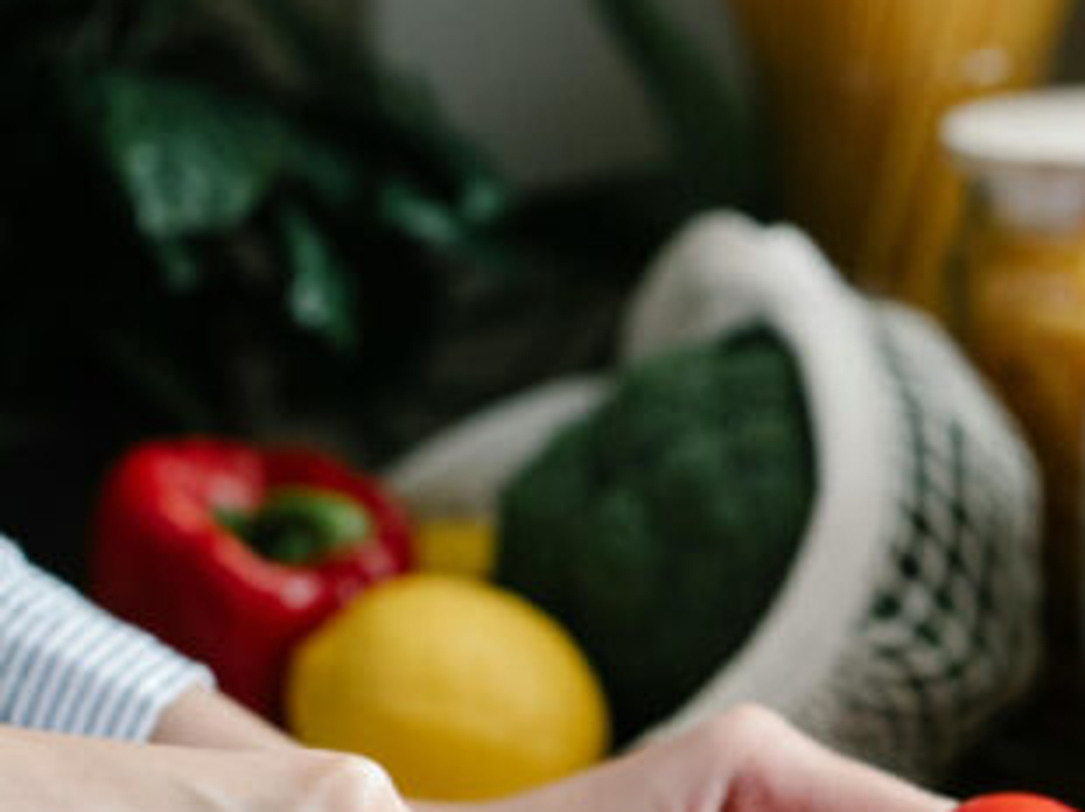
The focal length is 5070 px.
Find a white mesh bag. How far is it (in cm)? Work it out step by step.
Pixel: (883, 509)
Edge pixels: (736, 215), (953, 754)
Apparent span = √((953 − 736)² + (754 − 215)²) = 581 px
Real span ≈ 15.7 cm
Depth = focal length × real span ÷ apparent span = 5070 × 15.7 ÷ 581 = 137.0 cm
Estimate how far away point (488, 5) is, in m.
1.767
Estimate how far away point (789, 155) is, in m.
1.641
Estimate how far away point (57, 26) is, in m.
1.652
